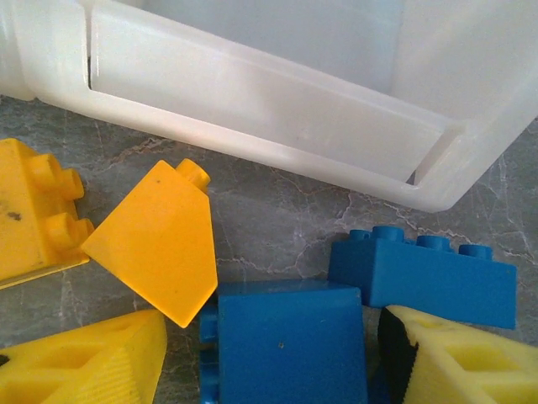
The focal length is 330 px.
Input: If the blue lego near (x=286, y=345) were pushed sideways until it fit snugly against the orange sloped lego near (x=160, y=243), which way would it travel in the photo, right or left?
Output: left
Input: Nudging the orange sloped lego near (x=160, y=243) so it sits nearer the image's vertical centre line means moving it which way, right or left?
Output: right
Input: If this image loads line by line from the bottom up, which of the orange sloped lego near (x=160, y=243) or the blue lego near (x=286, y=345) appears on screen first?
Output: the blue lego
